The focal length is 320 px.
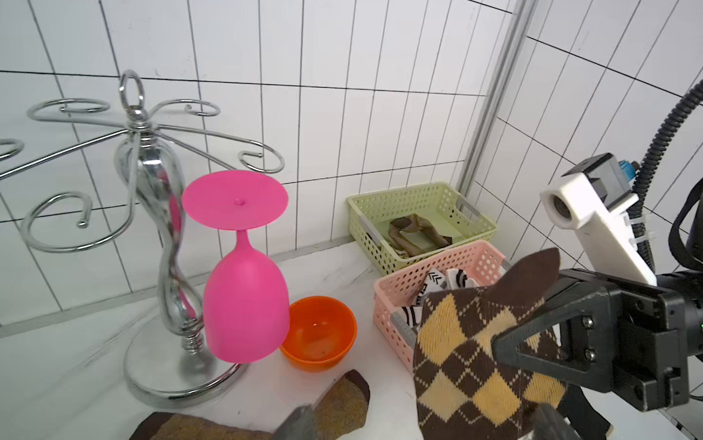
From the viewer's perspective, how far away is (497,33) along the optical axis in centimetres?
66.2

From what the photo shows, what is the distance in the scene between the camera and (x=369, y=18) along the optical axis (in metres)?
0.533

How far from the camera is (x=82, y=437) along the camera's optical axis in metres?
0.406

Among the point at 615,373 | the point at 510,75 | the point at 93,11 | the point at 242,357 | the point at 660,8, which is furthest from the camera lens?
the point at 510,75

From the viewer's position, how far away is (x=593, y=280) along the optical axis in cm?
19.5

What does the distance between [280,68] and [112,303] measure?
1.322ft

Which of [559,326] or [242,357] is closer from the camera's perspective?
[559,326]

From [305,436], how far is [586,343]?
18.9 cm

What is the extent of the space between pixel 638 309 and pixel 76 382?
1.921 ft

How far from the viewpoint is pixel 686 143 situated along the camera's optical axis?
0.436 metres

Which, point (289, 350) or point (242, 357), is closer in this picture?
point (242, 357)

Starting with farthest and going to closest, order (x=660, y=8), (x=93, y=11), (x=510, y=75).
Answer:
(x=510, y=75) → (x=660, y=8) → (x=93, y=11)

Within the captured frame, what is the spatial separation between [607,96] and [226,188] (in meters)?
0.643

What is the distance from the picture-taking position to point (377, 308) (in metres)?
0.529

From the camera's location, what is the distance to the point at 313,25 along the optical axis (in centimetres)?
50.5

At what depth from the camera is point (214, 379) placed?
445mm

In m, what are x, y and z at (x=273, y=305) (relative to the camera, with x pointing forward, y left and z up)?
(0.346, 0.074, -0.081)

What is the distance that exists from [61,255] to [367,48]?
52.6 centimetres

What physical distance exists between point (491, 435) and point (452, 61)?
643 millimetres

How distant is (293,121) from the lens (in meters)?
0.574

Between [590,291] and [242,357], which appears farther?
[242,357]

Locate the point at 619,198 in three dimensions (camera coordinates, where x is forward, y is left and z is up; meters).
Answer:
(0.180, -0.170, 0.013)

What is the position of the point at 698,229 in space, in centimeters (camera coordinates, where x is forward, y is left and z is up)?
(18.7, -24.2, -0.6)
